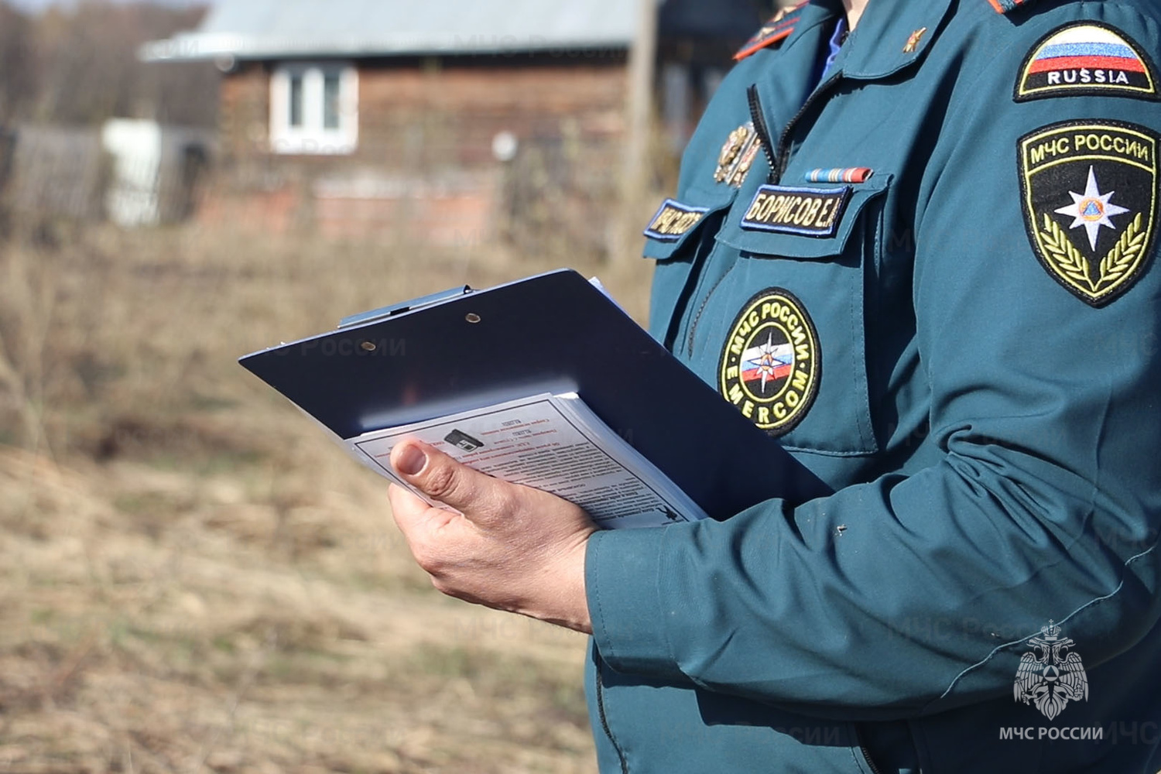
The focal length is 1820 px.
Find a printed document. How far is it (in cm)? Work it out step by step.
Location: (546, 458)
Endpoints: (344, 441), (699, 507)
Apparent size = sqrt((699 - 344)**2 + (507 - 441)**2) = 361 px
Physical size ~ 22.6 cm
Distance from the camera = focal length * physical size / apparent size = 1820 * 22.6 / 361 = 113.9 cm
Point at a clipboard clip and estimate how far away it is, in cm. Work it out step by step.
Location: (403, 306)
Endpoints: (339, 325), (470, 288)
Apparent size = sqrt((470 - 339)**2 + (325 - 288)**2) = 136 px
Physical size ~ 8.1 cm
Distance from the camera = focal length * physical size / apparent size = 1820 * 8.1 / 136 = 108.4 cm
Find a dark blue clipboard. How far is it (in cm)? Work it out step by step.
Location: (536, 362)
Endpoints: (244, 357), (829, 492)
Apparent size = sqrt((829 - 244)**2 + (492 - 357)**2) = 600 px
Physical size ~ 36.2 cm
Distance from the camera = focal length * physical size / apparent size = 1820 * 36.2 / 600 = 109.8 cm
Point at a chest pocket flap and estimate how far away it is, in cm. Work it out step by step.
Location: (801, 220)
Endpoints: (720, 241), (889, 185)
Apparent size = sqrt((889 - 720)**2 + (241 - 185)**2) = 178 px
Physical size ~ 11.3 cm
Distance from the camera = focal length * physical size / apparent size = 1820 * 11.3 / 178 = 115.5 cm
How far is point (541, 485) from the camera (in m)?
1.164
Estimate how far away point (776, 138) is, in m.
1.248
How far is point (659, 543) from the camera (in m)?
1.091
